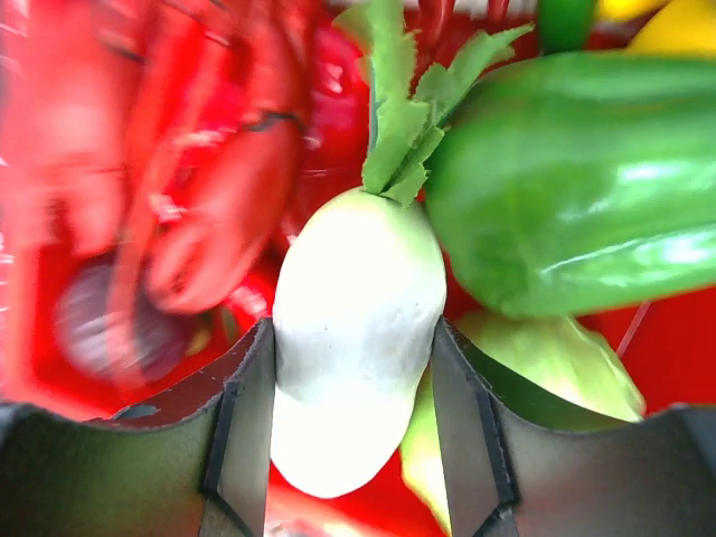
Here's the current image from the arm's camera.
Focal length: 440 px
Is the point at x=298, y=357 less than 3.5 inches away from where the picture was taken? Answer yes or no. No
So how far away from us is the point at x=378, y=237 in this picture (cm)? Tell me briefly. The camera sees the point at x=378, y=237 at a depth of 12.6 centimetres.
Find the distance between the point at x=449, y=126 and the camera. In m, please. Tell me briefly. Measured from the camera, the point at x=449, y=126 is 0.135 metres away.
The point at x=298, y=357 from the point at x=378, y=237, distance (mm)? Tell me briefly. The real-world distance between the point at x=298, y=357 and the point at x=378, y=237 is approximately 43 millimetres.
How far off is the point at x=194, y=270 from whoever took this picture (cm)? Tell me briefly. The distance between the lens and the point at x=194, y=270 is 16.7 centimetres.
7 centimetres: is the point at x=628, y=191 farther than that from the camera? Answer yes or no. Yes
